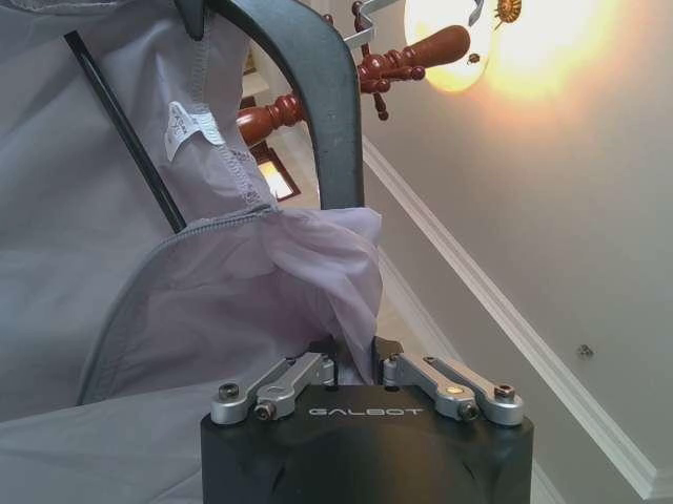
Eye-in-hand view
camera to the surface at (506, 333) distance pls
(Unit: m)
About 2.71m.
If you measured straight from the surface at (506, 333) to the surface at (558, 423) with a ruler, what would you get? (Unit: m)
About 0.63m.
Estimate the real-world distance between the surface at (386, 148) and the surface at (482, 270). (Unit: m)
About 1.31m.
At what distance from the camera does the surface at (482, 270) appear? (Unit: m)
About 2.90m.
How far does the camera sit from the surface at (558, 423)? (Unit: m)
About 2.58m.
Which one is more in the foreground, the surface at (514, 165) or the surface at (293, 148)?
The surface at (514, 165).
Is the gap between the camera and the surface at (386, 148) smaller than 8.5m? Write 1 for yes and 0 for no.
1
